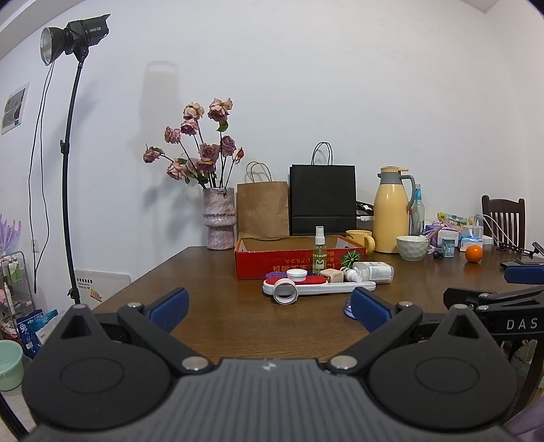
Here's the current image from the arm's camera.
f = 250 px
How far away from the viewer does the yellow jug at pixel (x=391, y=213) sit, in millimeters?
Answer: 827
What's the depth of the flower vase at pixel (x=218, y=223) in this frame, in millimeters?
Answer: 951
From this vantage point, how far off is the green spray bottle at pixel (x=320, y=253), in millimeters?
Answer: 573
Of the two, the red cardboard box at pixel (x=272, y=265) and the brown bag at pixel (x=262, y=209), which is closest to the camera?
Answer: red cardboard box
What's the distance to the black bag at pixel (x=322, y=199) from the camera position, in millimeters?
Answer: 954
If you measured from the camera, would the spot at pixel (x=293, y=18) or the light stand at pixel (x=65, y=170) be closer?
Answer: light stand at pixel (x=65, y=170)
